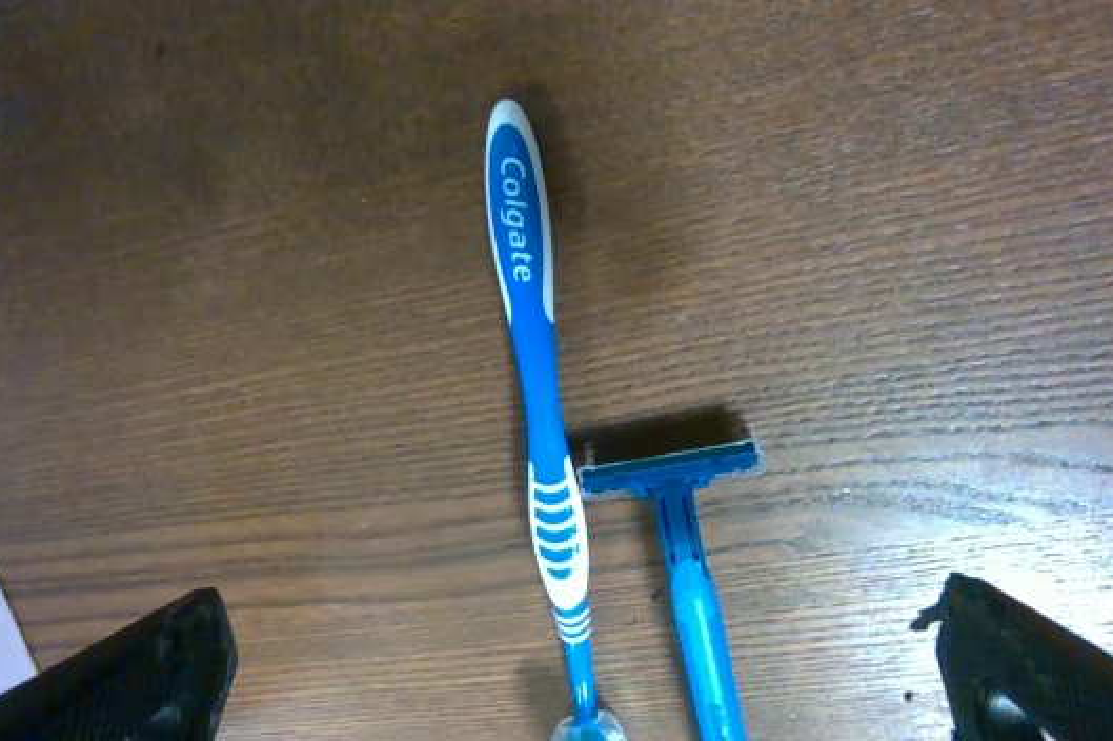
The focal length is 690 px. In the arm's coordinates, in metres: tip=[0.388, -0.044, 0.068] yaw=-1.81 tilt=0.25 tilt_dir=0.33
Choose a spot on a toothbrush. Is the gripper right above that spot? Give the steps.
Toothbrush: pixel (560, 537)
Spot straight below the gripper: (597, 466)
Gap right in the picture: about -0.008 m
Gap up in the picture: about -0.017 m
Picture right, in the arm's axes = (cos(yaw), sin(yaw)) = (cos(-1.81), sin(-1.81)) = (-0.237, -0.972)
Picture up, in the arm's axes = (-sin(yaw), cos(yaw)) = (0.972, -0.237)
Move = gap right * picture right + gap up * picture up = -0.008 * (-0.237, -0.972) + (-0.017) * (0.972, -0.237) = (-0.015, 0.012) m
Target = tip + move = (0.388, -0.044) + (-0.015, 0.012) = (0.373, -0.032) m
Distance to move = sqrt((-0.015)^2 + 0.012^2) = 0.019 m
Lined up (within 0.02 m)? 0.019 < 0.02, so yes
